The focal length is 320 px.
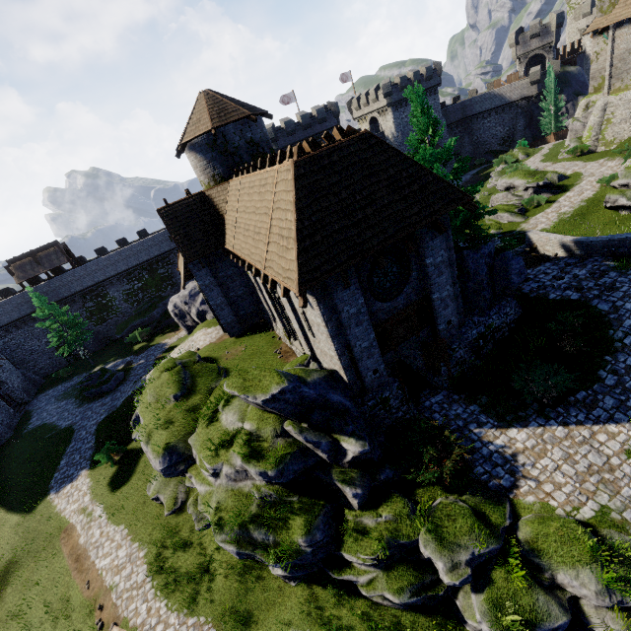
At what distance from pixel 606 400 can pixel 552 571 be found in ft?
20.2

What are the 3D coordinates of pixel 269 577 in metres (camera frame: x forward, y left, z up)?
(12.20, 1.77, -10.12)

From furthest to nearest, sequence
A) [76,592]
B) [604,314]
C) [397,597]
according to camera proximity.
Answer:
1. [76,592]
2. [604,314]
3. [397,597]

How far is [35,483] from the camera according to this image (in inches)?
888

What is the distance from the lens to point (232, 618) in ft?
38.2

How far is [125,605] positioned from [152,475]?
609cm

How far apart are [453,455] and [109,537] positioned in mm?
17835

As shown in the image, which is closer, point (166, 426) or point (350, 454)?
point (350, 454)

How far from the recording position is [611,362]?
11875 mm

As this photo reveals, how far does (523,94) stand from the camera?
1983 inches

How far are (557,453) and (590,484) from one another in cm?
113

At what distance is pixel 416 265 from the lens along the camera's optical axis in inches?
457

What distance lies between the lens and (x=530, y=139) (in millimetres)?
51844

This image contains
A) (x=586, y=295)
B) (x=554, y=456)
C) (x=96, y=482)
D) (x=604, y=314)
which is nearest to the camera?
(x=554, y=456)

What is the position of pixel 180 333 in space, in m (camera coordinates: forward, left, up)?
(37.34, 15.93, -2.16)

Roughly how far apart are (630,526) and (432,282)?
8848 mm

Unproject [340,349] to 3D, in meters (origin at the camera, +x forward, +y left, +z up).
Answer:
(11.20, -0.89, -1.21)

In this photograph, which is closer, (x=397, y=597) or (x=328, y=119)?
(x=397, y=597)

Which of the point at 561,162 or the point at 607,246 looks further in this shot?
the point at 561,162

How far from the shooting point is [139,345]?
3838 cm

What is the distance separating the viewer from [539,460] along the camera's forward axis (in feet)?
34.9

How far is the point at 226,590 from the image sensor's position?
40.7 feet

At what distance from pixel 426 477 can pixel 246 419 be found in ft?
22.1
